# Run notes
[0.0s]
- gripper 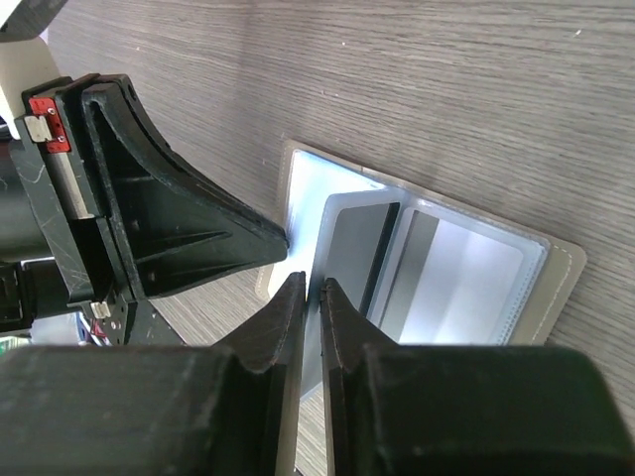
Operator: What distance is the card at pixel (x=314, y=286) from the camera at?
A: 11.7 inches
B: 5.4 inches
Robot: B: 5.4 inches
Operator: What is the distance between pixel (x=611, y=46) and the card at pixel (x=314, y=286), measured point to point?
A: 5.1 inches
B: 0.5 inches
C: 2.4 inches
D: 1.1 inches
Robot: A: 5.1 inches
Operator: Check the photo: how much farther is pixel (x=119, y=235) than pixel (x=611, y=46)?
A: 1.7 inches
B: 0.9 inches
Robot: A: 1.7 inches
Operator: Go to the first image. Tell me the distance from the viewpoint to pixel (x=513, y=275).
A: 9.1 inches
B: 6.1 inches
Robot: B: 6.1 inches
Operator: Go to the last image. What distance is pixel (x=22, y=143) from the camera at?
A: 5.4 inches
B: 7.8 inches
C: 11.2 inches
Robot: A: 5.4 inches
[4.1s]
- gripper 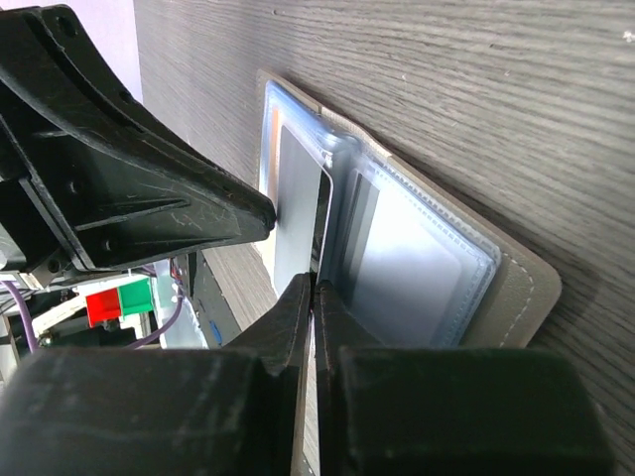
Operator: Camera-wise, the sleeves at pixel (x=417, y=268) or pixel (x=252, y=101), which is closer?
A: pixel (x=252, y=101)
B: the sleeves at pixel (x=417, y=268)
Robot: B: the sleeves at pixel (x=417, y=268)
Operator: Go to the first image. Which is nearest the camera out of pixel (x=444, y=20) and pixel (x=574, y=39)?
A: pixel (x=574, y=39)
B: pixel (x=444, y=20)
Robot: A: pixel (x=574, y=39)
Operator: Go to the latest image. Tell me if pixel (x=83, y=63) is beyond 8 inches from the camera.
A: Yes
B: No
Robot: B: No
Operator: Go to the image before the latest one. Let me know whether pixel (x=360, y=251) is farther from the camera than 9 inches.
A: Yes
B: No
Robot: B: No
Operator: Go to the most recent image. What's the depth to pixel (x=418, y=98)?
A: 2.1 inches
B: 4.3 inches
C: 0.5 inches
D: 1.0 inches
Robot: B: 4.3 inches
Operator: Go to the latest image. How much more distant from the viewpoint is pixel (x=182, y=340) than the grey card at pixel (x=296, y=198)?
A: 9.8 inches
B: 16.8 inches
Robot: B: 16.8 inches
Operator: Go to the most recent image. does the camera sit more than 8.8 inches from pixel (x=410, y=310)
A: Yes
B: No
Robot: B: No
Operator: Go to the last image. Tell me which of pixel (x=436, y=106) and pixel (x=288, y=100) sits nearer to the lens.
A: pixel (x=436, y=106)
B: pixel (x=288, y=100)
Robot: A: pixel (x=436, y=106)
